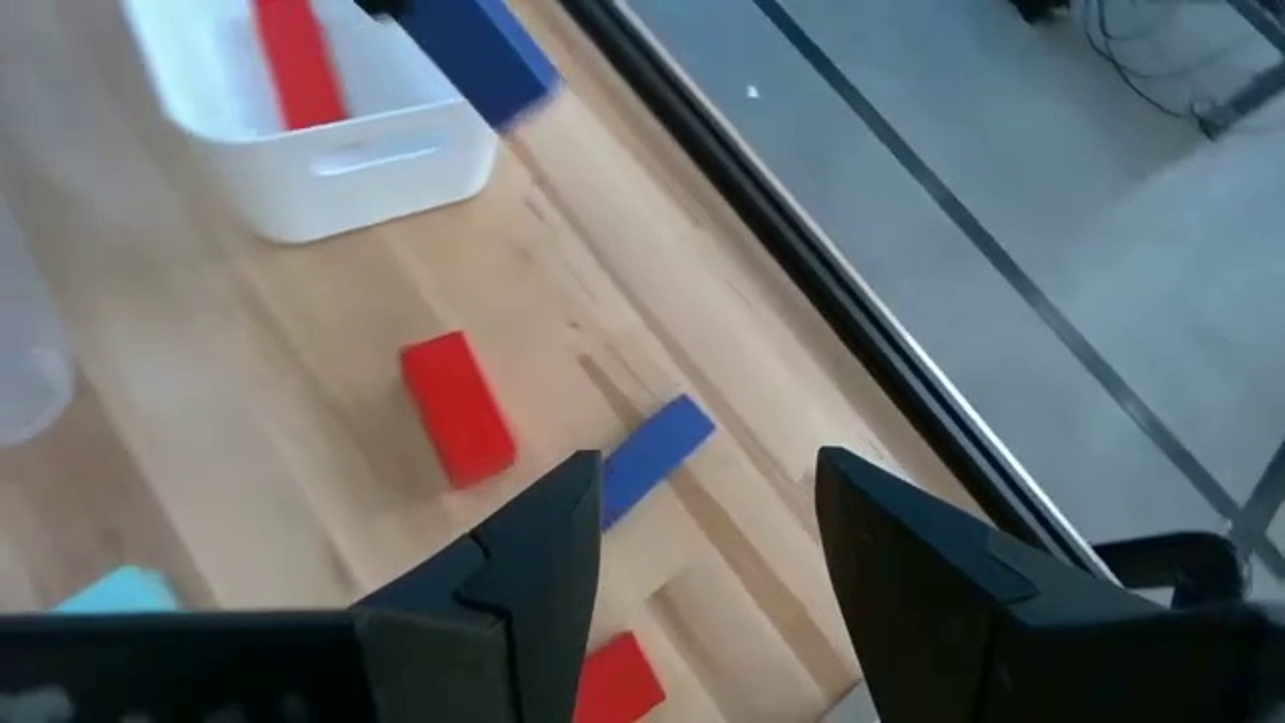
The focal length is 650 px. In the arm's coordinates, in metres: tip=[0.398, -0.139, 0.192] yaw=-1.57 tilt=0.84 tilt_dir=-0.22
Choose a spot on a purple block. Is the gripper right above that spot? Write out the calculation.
Purple block: pixel (653, 456)
Where the gripper would land: (569, 603)
Error right in the picture: about 0.034 m
Error up in the picture: about 0.065 m
Picture right, in the arm's axes = (cos(yaw), sin(yaw)) = (cos(-1.57), sin(-1.57)) = (0.001, -1.000)
Picture up, in the arm's axes = (-sin(yaw), cos(yaw)) = (1.000, 0.001)
Move = error right * picture right + error up * picture up = 0.034 * (0.001, -1.000) + 0.065 * (1.000, 0.001) = (0.065, -0.034) m
Target = tip + move = (0.398, -0.139) + (0.065, -0.034) = (0.463, -0.173) m
Length of the move = sqrt(0.065^2 + (-0.034)^2) = 0.073 m
Lined up (within 0.02 m)? 0.073 >= 0.02, so no
